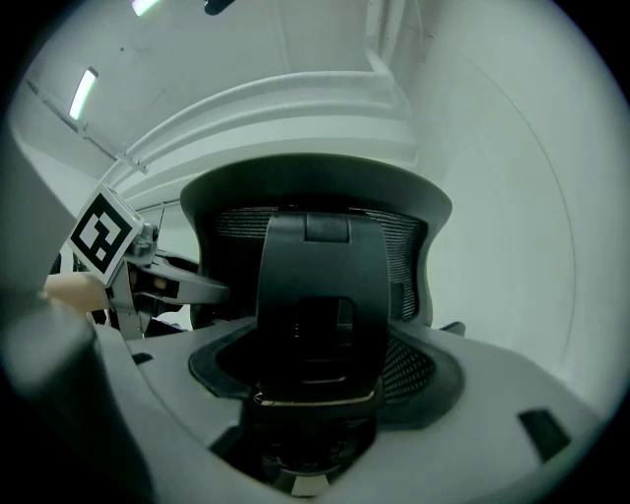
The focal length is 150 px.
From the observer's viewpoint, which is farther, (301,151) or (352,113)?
(301,151)

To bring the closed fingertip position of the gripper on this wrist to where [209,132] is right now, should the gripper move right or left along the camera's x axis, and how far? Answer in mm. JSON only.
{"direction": "left", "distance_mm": 766}

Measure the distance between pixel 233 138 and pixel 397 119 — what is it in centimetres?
119.2

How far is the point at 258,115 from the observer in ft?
2.278

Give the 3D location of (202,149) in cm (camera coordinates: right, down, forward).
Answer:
(-100.6, -86.5, 96.2)

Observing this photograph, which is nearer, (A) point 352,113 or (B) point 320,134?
(A) point 352,113

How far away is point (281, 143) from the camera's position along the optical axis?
3.073ft

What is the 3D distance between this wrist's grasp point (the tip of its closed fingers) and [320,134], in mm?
1151

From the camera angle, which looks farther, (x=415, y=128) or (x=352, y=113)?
(x=415, y=128)

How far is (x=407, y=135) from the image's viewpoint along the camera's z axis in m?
0.849

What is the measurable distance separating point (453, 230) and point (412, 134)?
781mm

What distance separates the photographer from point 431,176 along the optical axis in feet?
2.726

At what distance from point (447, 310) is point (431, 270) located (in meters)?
0.284

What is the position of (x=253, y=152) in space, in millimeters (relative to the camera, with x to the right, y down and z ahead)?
(-500, -753, 997)

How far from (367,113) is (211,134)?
1.065 metres

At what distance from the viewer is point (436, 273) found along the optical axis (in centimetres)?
80.6

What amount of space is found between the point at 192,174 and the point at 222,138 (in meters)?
0.543

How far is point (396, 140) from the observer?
0.849 meters

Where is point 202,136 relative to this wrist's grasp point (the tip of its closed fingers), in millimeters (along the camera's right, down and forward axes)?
(-842, -878, 669)

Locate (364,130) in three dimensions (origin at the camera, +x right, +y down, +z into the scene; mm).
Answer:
(338, -834, 866)

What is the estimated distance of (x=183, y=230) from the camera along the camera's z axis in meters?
1.211

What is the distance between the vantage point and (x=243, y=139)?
3.075ft

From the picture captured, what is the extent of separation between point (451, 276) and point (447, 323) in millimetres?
288

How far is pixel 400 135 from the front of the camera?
0.852 metres
